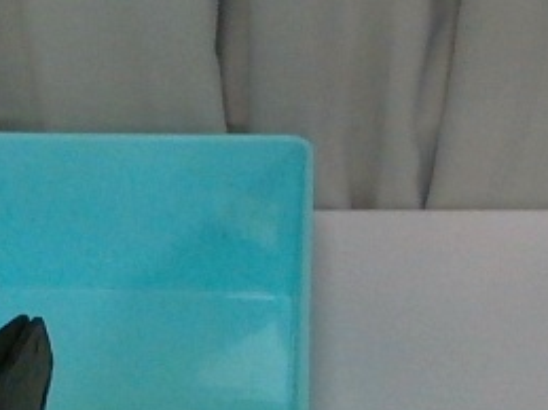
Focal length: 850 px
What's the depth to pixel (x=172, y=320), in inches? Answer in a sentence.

Along the camera's viewing axis, pixel (x=172, y=320) is 18.5 inches out.

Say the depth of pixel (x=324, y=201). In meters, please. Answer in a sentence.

The depth of pixel (x=324, y=201) is 0.554 meters.

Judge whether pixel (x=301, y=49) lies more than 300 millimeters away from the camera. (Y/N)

Y

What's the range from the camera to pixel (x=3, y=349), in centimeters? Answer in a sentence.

In this image, the depth of pixel (x=3, y=349) is roughly 9.2 centimeters.

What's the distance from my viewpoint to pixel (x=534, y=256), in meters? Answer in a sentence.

Measured from the camera, pixel (x=534, y=256) is 0.514 meters away.

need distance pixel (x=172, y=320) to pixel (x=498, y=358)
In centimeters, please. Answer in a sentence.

Going straight from pixel (x=172, y=320) to pixel (x=498, y=358) covers 17.6 centimeters.

